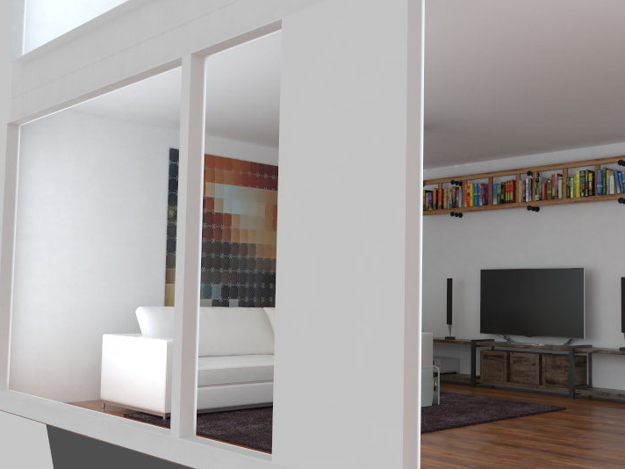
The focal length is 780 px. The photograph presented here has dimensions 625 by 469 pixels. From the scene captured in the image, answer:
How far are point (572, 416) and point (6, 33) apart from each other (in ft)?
21.0

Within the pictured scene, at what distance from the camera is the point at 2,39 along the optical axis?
7.80 m

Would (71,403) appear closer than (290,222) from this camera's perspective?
No

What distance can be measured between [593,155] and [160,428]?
5387 mm

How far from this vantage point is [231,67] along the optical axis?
5411 mm

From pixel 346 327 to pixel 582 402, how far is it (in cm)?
469

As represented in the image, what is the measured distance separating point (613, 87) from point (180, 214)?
3.39m

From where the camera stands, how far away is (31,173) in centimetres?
652

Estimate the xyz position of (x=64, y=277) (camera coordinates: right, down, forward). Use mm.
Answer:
(-2116, 364, 6679)

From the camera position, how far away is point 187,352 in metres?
4.21

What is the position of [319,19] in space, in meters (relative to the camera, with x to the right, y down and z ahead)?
(0.03, -0.97, 3.54)

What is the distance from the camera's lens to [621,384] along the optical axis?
7.47 meters

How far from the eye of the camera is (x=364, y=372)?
319 centimetres

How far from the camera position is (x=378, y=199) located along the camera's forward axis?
10.5 feet

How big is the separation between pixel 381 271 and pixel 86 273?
14.1 feet

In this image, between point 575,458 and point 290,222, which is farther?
point 575,458

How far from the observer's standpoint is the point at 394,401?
3059 millimetres

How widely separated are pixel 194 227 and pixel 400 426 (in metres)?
1.78

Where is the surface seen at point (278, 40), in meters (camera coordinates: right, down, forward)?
(-0.21, -1.20, 4.83)

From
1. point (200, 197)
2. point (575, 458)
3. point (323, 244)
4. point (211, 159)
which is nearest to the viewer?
point (323, 244)

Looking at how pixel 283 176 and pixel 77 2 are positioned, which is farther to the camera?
pixel 77 2

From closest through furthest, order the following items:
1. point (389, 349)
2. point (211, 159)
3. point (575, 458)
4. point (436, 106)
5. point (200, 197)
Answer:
1. point (389, 349)
2. point (200, 197)
3. point (575, 458)
4. point (436, 106)
5. point (211, 159)

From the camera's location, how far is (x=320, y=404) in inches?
132
